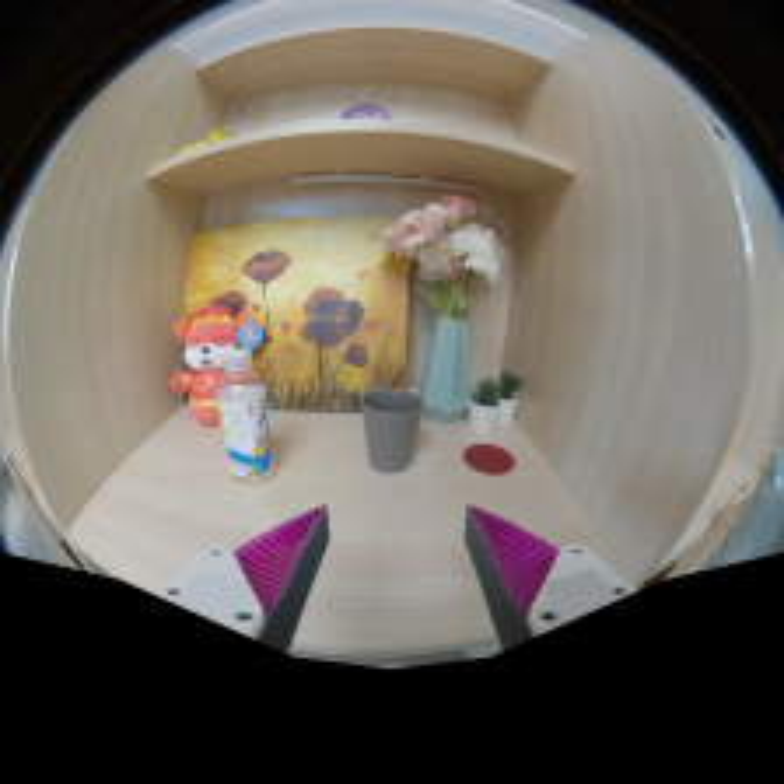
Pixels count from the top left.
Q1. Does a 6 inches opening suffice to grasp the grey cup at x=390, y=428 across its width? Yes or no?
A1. yes

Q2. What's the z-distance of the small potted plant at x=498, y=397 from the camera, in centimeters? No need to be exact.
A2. 56 centimeters

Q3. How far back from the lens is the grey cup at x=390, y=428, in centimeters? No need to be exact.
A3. 40 centimeters

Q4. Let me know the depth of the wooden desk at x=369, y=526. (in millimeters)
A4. 337 millimeters

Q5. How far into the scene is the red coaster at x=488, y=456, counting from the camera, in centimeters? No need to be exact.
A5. 49 centimeters

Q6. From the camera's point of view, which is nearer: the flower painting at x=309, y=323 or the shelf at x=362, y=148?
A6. the shelf

